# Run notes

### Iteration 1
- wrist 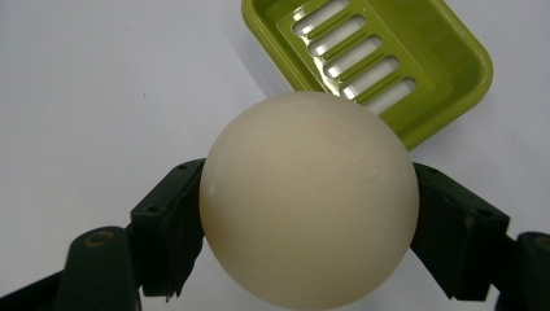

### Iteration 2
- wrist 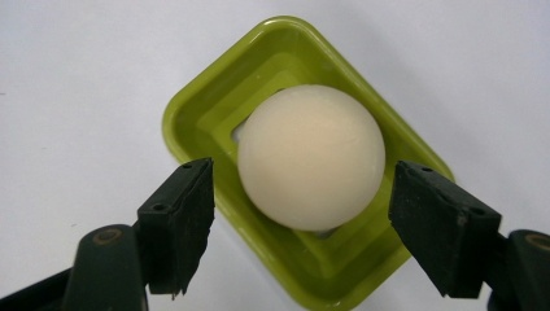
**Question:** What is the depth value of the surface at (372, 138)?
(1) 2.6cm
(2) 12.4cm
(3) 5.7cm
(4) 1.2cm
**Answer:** (2)

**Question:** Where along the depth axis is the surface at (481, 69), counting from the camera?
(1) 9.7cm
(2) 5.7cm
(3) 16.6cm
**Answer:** (3)

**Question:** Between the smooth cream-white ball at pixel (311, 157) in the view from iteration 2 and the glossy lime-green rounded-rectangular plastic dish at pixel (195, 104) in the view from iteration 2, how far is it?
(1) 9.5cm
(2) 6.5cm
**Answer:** (2)

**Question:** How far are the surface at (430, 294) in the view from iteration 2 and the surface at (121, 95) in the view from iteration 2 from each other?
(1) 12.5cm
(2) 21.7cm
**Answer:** (2)

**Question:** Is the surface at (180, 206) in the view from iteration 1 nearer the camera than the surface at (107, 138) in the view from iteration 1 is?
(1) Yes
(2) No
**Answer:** (1)

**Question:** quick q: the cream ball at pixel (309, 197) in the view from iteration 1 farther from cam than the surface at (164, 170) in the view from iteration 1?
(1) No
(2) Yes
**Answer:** (1)

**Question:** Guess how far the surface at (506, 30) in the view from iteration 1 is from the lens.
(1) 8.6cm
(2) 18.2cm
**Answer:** (2)

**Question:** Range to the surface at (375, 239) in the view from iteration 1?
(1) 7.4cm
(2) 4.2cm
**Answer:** (1)

